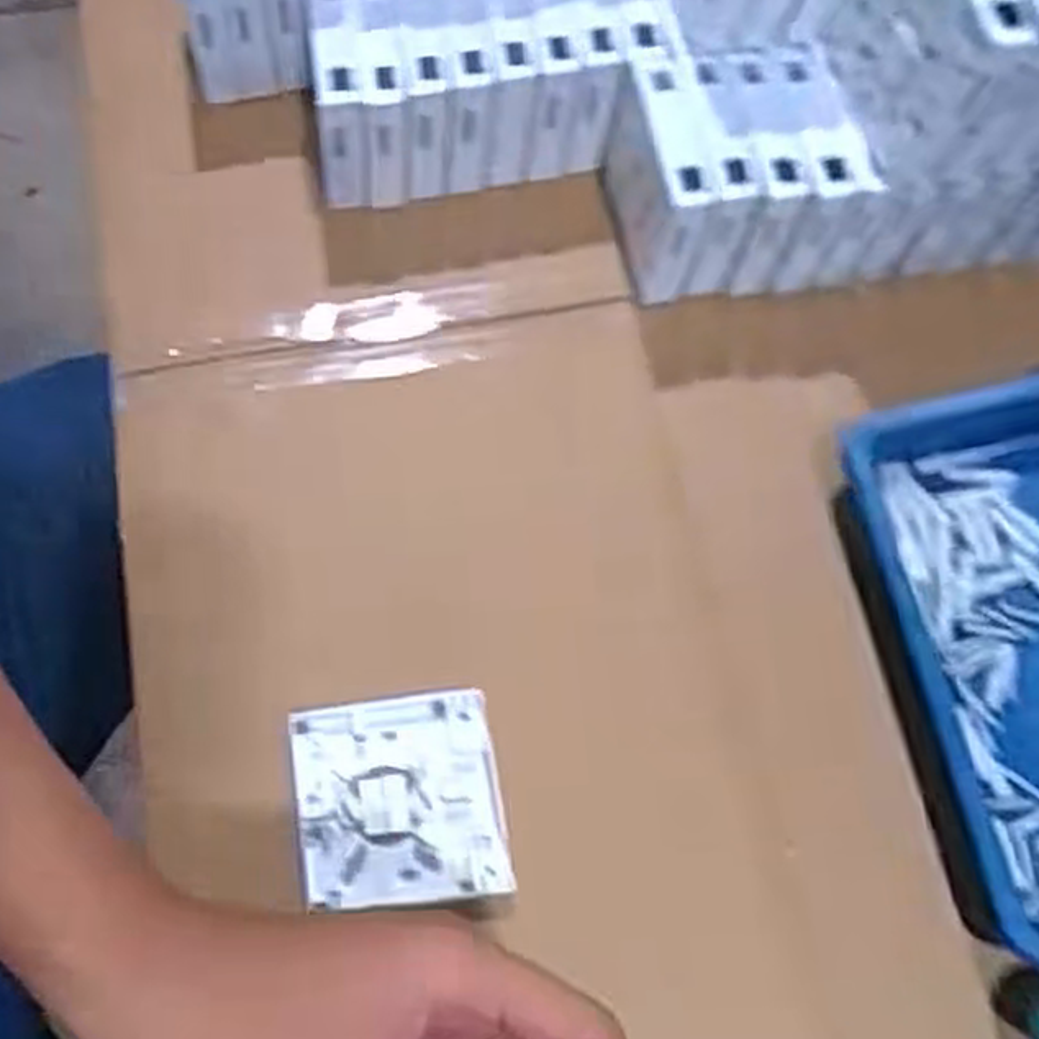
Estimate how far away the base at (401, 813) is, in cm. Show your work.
Edge pixels: (386, 698), (413, 907)
Actual size ≈ 9.2 cm
Size in pixels = √((413 - 386)² + (907 - 698)²) = 211 px
Focal length ≈ 1170 px
Depth = focal length · actual size / size in pixels = 1170 · 9.2 / 211 = 51.0 cm
